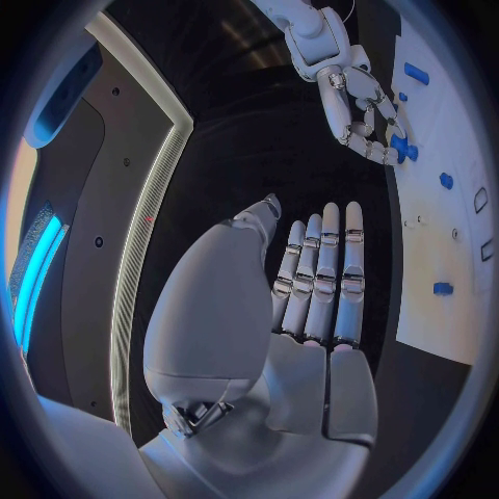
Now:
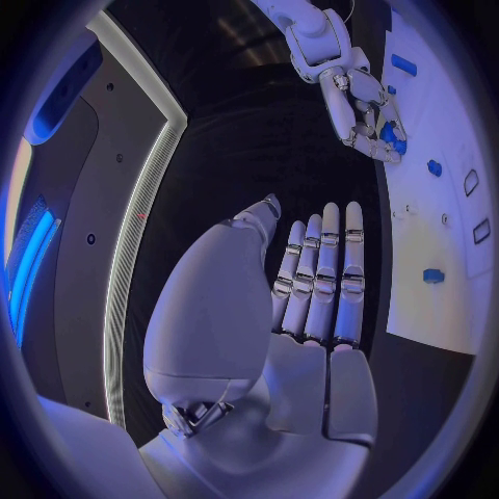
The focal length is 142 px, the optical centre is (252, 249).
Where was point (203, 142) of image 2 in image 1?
[209, 146]
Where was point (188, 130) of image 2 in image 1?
[195, 134]
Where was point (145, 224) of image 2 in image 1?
[152, 227]
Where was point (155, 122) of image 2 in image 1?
[161, 126]
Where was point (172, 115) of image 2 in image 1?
[178, 119]
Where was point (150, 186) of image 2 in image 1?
[157, 190]
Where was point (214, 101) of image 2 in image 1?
[220, 104]
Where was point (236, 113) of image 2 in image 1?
[242, 117]
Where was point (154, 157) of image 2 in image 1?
[161, 161]
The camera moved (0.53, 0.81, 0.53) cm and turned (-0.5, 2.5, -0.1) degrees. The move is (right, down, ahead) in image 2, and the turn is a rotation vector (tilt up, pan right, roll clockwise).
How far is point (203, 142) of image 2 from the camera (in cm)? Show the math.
In image 1: (209, 146)
Lens distortion: too large to triangulate
Depth by eye ≈ 103.8 cm
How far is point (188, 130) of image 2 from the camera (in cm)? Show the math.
In image 1: (195, 134)
Lens distortion: too large to triangulate
Depth by eye ≈ 122.0 cm
